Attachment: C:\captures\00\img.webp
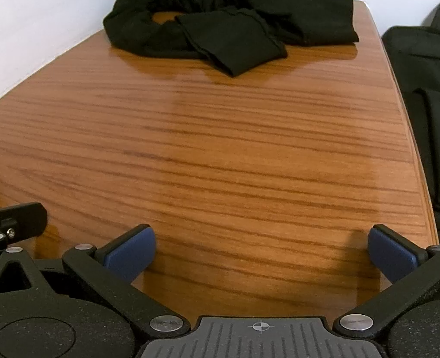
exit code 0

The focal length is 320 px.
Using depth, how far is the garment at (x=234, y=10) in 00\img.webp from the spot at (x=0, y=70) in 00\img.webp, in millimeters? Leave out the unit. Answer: 298
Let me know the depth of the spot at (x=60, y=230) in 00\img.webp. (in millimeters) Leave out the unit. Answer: 161
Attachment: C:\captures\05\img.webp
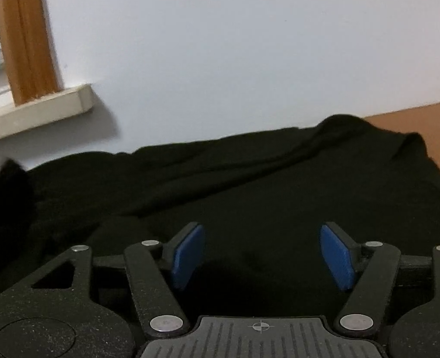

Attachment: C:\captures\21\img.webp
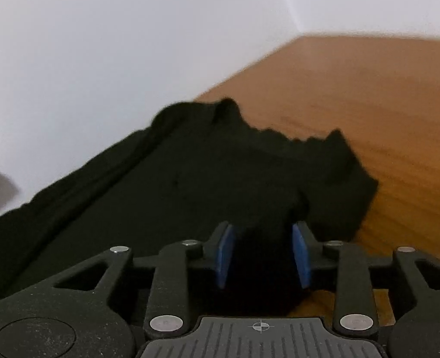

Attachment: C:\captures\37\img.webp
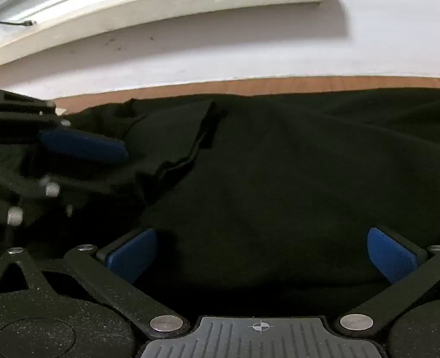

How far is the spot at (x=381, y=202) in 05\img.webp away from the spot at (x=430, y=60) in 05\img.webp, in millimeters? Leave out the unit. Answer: 317
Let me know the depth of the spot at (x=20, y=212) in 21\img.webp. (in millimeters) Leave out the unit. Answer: 388
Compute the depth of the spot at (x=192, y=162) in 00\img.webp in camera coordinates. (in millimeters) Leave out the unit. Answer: 194
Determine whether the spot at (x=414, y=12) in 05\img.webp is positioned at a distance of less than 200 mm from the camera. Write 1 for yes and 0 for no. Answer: 0
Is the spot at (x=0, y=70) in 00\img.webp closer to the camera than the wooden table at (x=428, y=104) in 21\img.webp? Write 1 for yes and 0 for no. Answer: 0
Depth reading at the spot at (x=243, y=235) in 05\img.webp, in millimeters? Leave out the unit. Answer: 226
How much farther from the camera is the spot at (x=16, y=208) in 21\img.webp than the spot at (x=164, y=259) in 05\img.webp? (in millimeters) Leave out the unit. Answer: 306
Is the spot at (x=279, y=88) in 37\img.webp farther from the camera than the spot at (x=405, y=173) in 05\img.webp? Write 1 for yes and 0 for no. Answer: 1
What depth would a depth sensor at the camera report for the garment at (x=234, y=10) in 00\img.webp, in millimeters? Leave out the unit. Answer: 320
